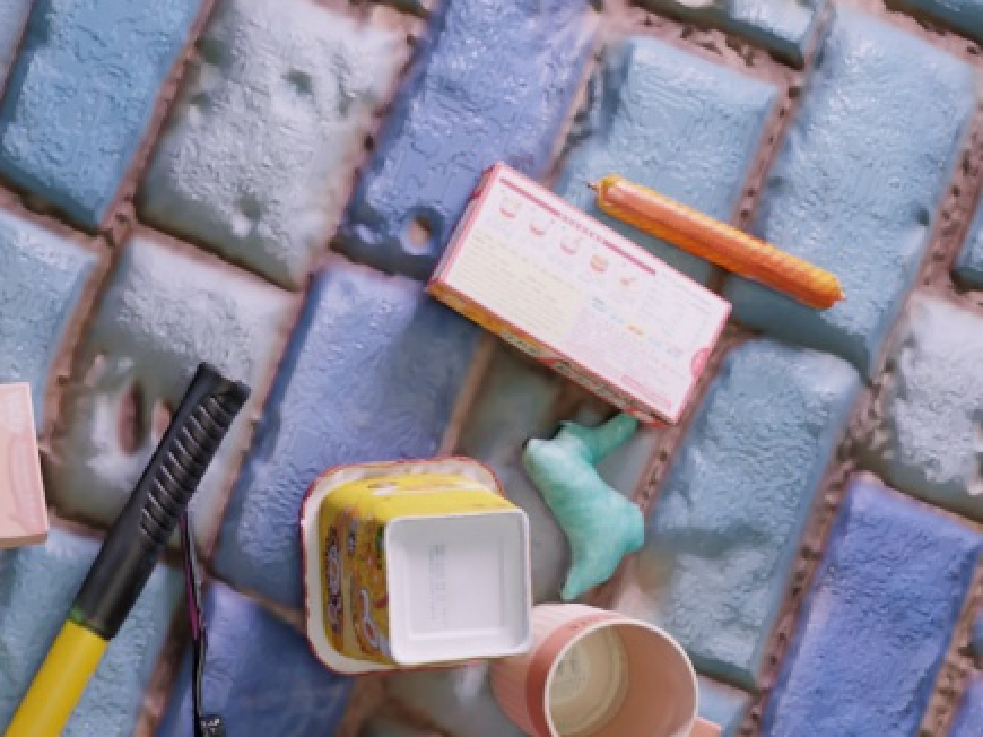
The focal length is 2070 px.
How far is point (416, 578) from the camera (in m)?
1.029
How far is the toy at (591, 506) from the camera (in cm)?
114.6
